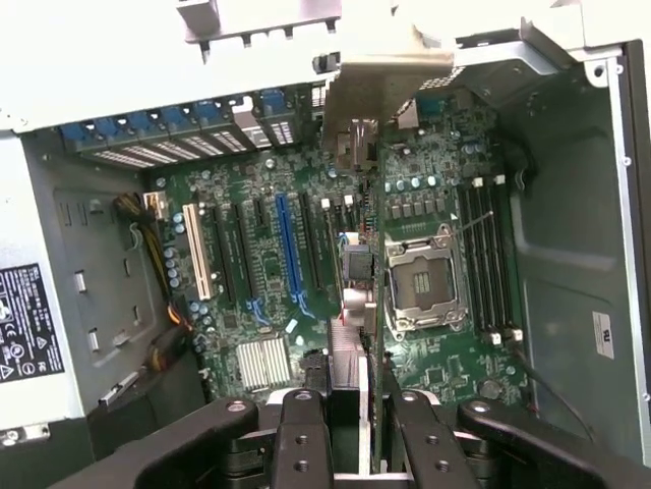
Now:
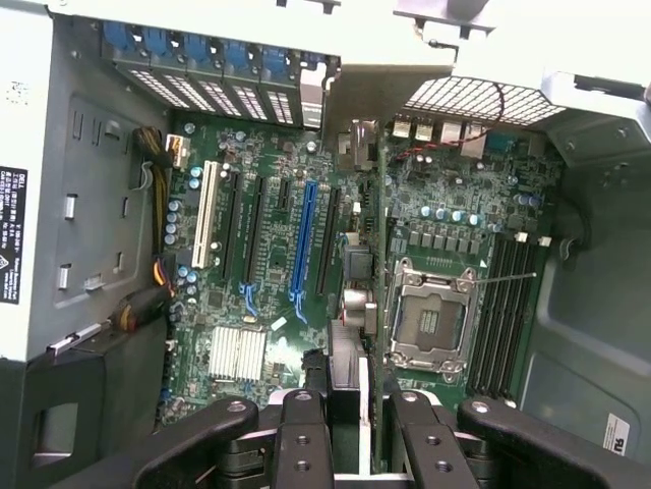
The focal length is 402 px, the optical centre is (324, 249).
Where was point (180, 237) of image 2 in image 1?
[183, 278]
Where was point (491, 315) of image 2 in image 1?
[475, 258]
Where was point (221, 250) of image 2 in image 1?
[221, 277]
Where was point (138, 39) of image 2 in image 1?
[91, 127]
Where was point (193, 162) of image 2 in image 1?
[173, 210]
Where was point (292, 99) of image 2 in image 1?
[234, 132]
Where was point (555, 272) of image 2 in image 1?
[520, 203]
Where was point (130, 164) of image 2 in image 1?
[119, 230]
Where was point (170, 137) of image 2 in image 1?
[146, 195]
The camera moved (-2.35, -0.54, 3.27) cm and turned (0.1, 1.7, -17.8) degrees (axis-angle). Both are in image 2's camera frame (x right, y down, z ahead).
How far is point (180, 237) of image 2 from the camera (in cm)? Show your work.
Match in image 1: (183, 278)
Lens distortion: small
Corrected for the turn = (183, 278) rotated by (-0.1, -1.7, 17.8) degrees = (167, 232)
Parallax in x = 167 - 180 = -13 px
Pixels from centre = 167 - 324 = -157 px
Depth = (focal length · move right - pixels from centre · move ahead) / parallax = (402 · (-2.35) - (-157) · 3.27) / (-13) = (-944.7 - (-513.39)) / (-13) = -431.31 / (-13) = 33.2 cm
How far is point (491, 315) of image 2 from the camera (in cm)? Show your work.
Match in image 1: (475, 258)
Lens distortion: small
Corrected for the turn = (475, 258) rotated by (-0.1, -1.7, 17.8) degrees = (452, 302)
Parallax in x = 452 - 491 = -39 px
Pixels from centre = 452 - 324 = 128 px
Depth = (focal length · move right - pixels from centre · move ahead) / parallax = (402 · (-2.35) - 128 · 3.27) / (-39) = (-944.7 - 418.56) / (-39) = -1363.26 / (-39) = 35.0 cm
